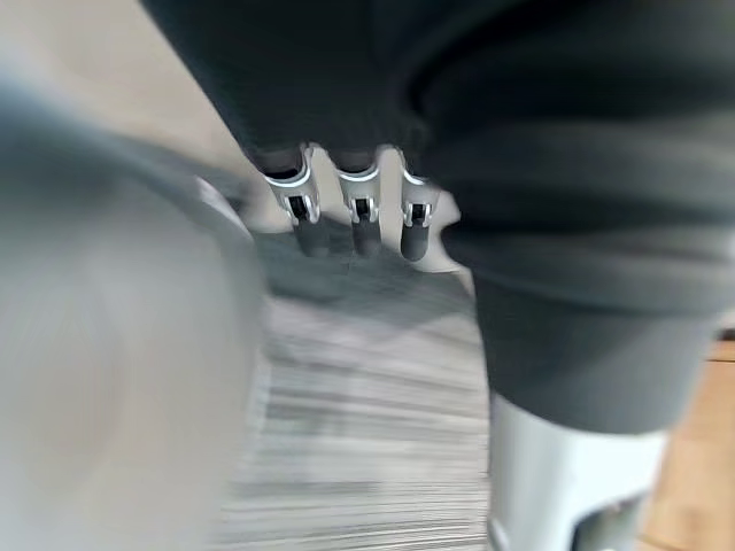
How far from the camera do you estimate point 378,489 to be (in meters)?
0.625

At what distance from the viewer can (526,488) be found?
85 mm

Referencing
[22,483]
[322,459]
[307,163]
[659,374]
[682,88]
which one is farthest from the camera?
[322,459]

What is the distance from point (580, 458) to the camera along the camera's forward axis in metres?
0.076

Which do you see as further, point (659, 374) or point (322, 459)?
point (322, 459)

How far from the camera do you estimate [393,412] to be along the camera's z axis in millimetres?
624

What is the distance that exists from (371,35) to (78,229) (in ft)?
0.655

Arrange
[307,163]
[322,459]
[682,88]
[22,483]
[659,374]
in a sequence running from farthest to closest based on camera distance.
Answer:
1. [322,459]
2. [22,483]
3. [307,163]
4. [659,374]
5. [682,88]

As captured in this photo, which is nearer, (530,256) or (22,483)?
(530,256)

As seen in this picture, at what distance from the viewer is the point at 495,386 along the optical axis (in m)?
0.086

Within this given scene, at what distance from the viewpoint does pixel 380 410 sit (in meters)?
0.611

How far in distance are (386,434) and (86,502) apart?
19.32 inches

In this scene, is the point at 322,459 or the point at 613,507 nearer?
the point at 613,507

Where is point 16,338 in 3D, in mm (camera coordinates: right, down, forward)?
(-162, 23, 155)

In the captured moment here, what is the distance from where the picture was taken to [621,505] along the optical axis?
0.080m

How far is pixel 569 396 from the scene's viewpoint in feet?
0.236

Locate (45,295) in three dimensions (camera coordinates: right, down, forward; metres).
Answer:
(-0.160, 0.005, 0.167)

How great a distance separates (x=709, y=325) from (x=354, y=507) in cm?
67.1

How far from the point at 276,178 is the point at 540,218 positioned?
0.094 m

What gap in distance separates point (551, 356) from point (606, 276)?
0.068 feet

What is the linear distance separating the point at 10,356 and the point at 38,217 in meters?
0.065

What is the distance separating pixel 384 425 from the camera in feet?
2.029

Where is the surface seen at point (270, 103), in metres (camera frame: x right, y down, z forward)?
(-0.022, -0.038, 0.073)
